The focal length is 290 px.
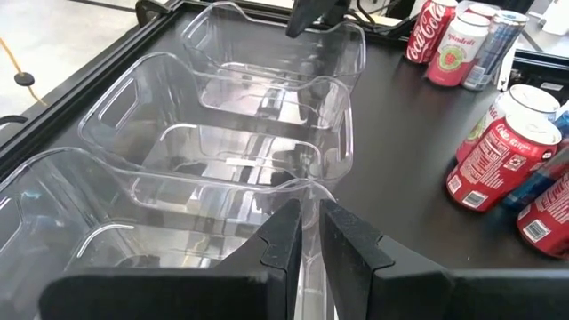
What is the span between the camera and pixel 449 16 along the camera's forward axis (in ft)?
1.910

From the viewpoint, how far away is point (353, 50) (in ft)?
1.597

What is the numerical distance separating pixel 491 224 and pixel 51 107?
626 mm

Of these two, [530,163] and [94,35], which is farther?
[94,35]

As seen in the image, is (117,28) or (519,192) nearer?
(519,192)

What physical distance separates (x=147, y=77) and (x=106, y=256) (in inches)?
8.47

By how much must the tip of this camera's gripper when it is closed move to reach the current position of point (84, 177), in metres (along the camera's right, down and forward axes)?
(-0.209, -0.004, 0.169)

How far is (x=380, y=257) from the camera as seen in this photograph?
2.49 inches

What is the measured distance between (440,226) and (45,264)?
0.431m

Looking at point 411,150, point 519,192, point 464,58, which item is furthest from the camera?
point 464,58

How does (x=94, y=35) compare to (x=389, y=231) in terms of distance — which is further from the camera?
(x=94, y=35)

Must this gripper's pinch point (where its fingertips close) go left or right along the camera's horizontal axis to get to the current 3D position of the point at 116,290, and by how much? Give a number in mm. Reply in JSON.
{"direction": "left", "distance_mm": 30}

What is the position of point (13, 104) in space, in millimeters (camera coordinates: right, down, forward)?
(-1634, -346, 1703)

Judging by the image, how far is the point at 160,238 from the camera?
0.310 meters

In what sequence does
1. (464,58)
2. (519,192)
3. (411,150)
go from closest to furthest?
(519,192)
(411,150)
(464,58)

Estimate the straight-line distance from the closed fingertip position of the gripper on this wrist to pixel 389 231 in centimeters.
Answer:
27.5

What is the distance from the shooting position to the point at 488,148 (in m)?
0.326

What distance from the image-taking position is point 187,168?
0.381 meters

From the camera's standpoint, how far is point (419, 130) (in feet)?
1.612

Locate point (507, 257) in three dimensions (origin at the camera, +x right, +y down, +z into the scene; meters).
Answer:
(0.266, 0.115, 0.343)

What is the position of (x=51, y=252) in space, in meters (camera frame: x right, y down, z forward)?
(-0.223, 0.086, 0.269)

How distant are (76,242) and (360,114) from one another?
437 mm

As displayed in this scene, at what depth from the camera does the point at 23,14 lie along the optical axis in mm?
2407

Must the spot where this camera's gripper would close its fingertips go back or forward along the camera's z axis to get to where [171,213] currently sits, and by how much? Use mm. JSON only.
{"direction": "forward", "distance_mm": 218}

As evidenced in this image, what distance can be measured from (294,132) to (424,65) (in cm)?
40.4

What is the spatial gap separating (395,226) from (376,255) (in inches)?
12.56

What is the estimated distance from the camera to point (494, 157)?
1.054ft
